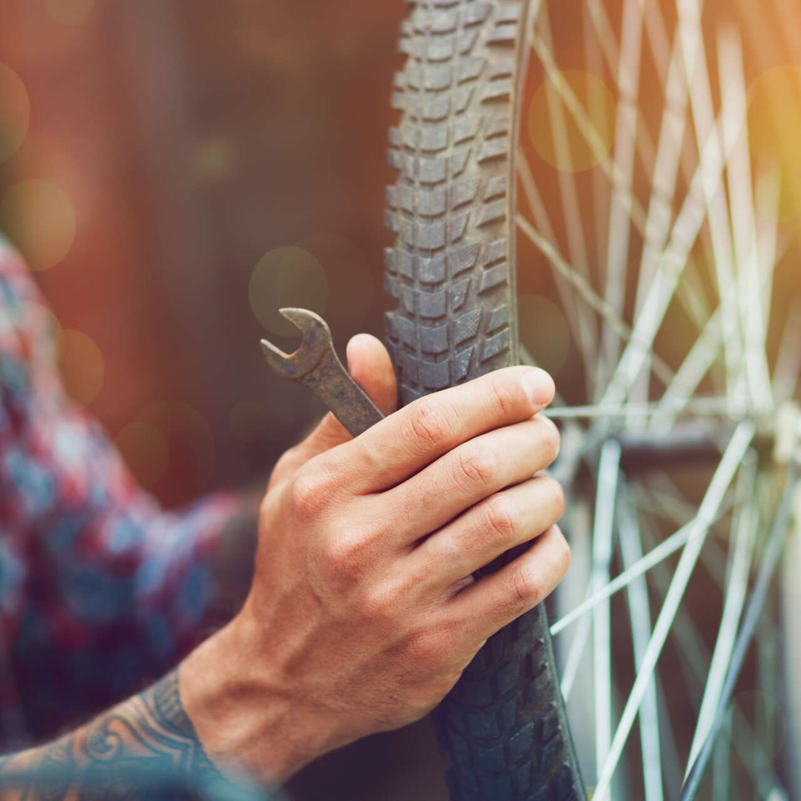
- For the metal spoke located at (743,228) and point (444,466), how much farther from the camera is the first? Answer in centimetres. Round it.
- My estimate is 41 centimetres.
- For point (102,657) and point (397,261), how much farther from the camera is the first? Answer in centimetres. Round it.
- My estimate is 35 centimetres.
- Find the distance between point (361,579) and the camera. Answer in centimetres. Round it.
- About 34 centimetres.
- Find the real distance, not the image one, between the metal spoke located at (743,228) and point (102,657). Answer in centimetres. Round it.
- Roughly 47 centimetres in a straight line.
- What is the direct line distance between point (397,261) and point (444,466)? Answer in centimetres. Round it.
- It comes to 7 centimetres.
